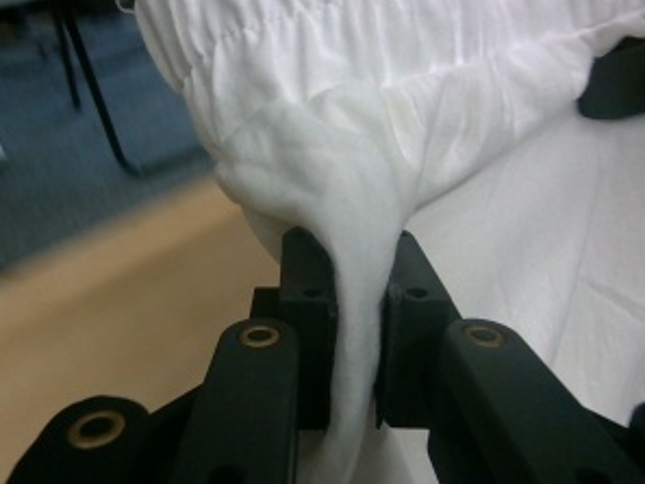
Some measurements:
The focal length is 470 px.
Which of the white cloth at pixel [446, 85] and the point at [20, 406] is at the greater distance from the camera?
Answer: point at [20, 406]
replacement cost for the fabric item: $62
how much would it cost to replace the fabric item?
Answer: $62
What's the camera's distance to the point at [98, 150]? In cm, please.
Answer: 131.7
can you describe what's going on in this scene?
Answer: a black gripper is pinching a fold of white fabric that has a gathered, elastic-looking edge. more of the white fabric spreads out to the right, over a light brown surface. a bluish floor and thin dark legs of some furniture show in the blurry background.
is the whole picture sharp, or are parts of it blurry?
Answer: it's a bit soft overall, and the background on the left is clearly blurry.
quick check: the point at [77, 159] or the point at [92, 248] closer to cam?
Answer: point at [92, 248]
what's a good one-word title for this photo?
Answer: grip
